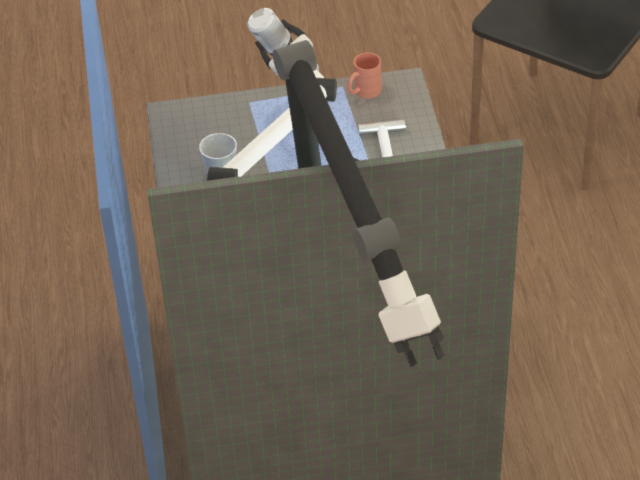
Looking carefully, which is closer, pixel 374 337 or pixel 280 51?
pixel 280 51

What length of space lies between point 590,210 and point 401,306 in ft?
6.759

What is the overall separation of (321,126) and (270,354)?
0.582 m

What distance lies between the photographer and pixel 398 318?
9.756 ft

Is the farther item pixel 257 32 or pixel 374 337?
pixel 257 32

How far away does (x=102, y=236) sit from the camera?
4908 millimetres

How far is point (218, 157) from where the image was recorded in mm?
3907

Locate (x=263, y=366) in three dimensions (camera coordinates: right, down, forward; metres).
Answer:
(-0.117, 0.262, 3.455)

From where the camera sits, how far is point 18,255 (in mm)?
4866

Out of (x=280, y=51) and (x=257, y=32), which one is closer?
(x=280, y=51)

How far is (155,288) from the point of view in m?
4.755

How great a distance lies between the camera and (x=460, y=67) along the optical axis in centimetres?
538.3

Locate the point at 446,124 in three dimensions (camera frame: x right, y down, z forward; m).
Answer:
(0.395, -0.360, 5.195)

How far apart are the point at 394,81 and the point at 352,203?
1168 millimetres

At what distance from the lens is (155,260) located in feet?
15.854

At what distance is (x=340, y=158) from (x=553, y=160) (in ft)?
7.031

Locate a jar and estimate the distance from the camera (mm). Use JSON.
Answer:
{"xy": [268, 30], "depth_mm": 3868}

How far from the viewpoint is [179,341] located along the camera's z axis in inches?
132.23
